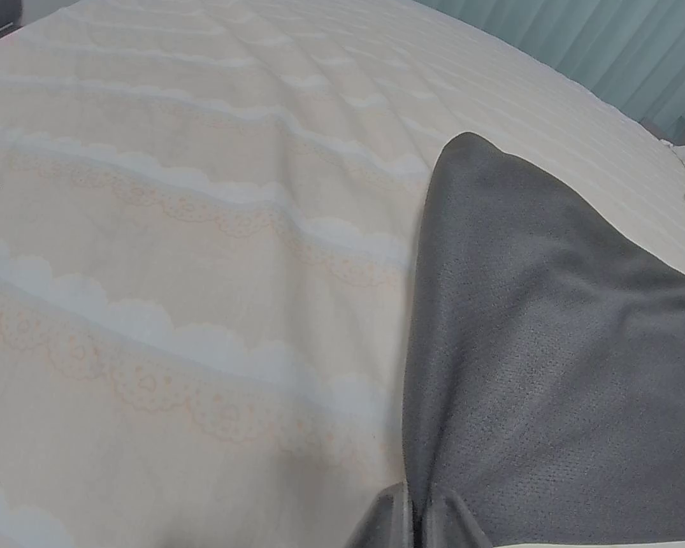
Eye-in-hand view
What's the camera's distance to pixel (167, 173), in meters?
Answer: roughly 0.160 m
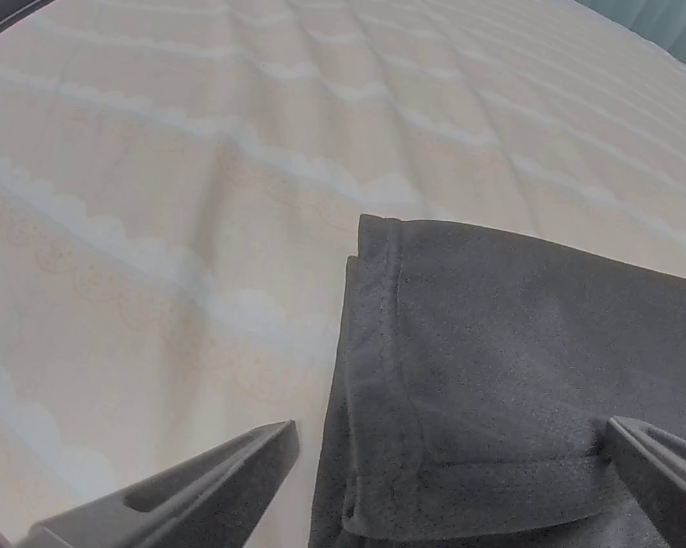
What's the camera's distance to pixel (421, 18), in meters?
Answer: roughly 0.303 m
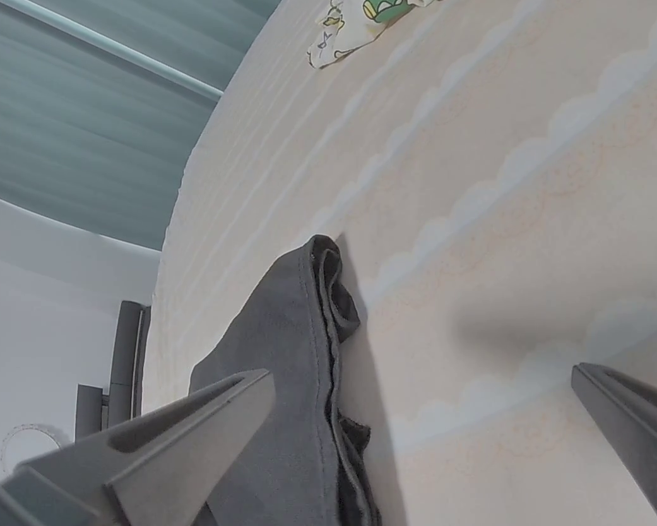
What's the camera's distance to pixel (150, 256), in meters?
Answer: roughly 2.564 m
